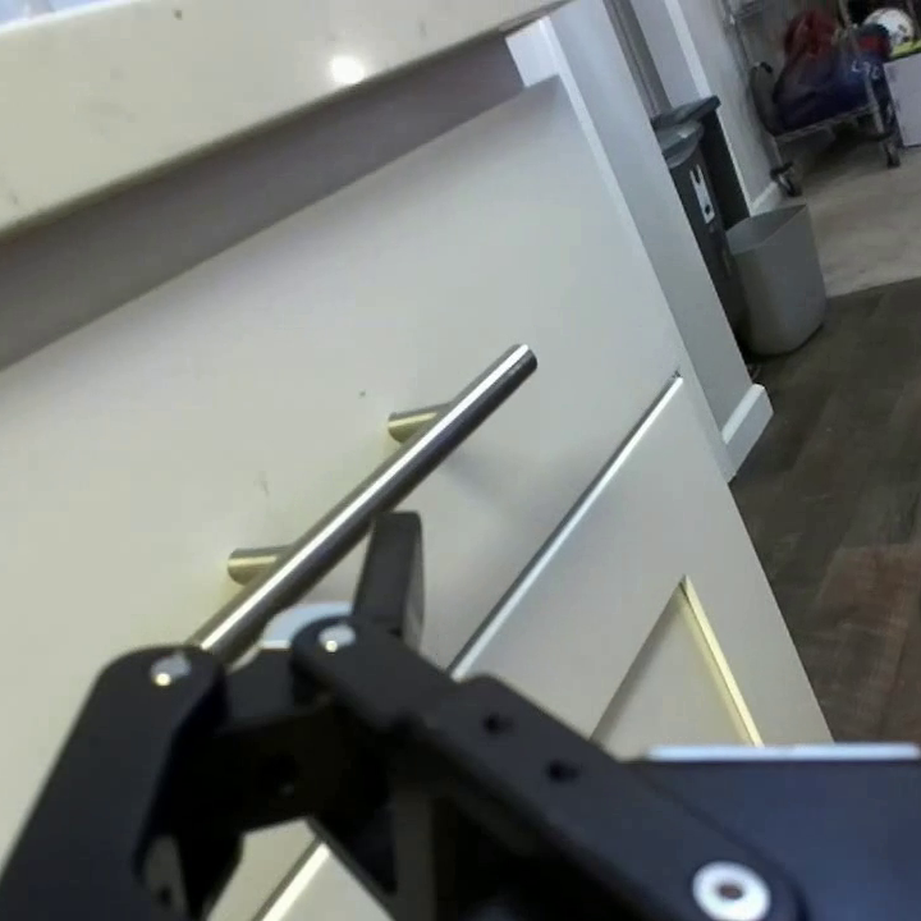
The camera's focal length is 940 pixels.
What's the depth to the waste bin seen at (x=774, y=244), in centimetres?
206.9 centimetres.
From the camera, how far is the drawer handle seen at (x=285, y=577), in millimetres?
232 millimetres.
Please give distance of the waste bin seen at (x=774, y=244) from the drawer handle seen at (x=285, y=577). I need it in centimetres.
201.2 centimetres.
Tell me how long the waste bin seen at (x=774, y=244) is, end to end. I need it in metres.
0.322 metres.
